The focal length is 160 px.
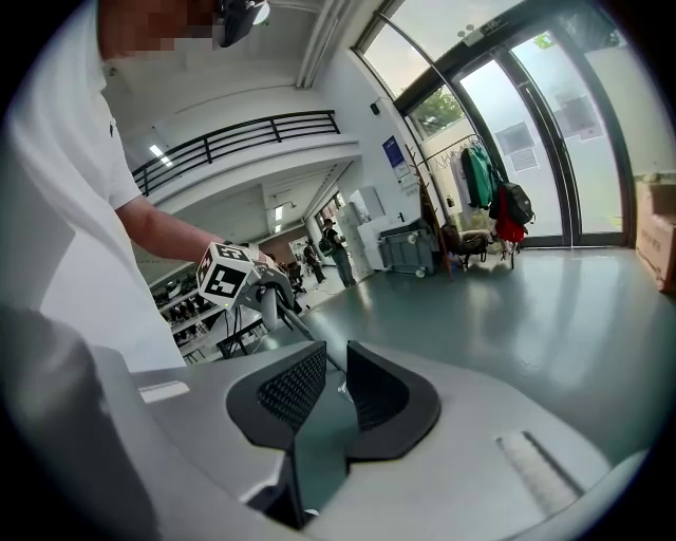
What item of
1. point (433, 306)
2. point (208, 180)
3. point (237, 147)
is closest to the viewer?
point (433, 306)

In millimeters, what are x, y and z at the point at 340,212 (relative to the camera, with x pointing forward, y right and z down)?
(3429, 48, -1154)

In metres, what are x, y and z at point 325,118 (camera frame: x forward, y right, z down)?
(2.595, -0.257, -2.990)

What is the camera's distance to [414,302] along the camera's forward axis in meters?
1.621

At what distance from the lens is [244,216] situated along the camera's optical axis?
12.209ft

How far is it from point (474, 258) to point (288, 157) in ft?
10.332

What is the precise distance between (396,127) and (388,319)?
2.592 meters

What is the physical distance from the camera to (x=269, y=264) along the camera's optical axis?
0.321 meters

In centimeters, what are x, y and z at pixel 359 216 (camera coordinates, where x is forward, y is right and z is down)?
(318.4, 43.3, -100.8)

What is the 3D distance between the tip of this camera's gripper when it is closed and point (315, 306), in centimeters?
282.3

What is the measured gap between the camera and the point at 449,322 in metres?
1.108

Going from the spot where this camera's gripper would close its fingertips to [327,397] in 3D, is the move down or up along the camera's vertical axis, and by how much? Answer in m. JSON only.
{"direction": "down", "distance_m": 0.868}

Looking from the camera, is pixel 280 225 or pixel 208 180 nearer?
pixel 208 180

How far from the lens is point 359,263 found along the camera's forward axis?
352.5 centimetres

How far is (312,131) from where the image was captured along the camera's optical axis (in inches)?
98.79

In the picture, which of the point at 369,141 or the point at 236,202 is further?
the point at 236,202

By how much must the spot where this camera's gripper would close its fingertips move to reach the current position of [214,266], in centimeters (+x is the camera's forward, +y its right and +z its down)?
(10.1, -18.0, -5.1)

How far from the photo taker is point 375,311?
5.984 feet

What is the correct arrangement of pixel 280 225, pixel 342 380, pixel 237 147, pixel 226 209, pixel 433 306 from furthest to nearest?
pixel 280 225, pixel 226 209, pixel 237 147, pixel 433 306, pixel 342 380

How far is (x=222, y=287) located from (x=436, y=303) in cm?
169.5

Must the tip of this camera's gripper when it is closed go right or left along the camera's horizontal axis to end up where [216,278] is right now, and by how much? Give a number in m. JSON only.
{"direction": "left", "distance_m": 0.184}

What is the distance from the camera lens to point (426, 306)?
1.456 m

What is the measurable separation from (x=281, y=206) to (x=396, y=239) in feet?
9.159

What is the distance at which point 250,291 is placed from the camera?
11.56 inches

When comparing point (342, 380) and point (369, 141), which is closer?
point (342, 380)

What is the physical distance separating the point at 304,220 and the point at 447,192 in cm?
454.0

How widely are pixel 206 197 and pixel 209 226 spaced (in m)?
1.809
